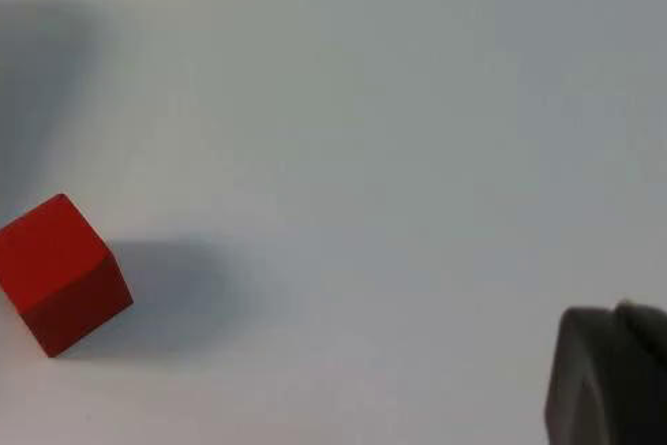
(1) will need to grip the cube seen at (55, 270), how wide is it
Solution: Best guess: 4.9 cm.
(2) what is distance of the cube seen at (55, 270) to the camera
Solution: About 39.5 cm from the camera.
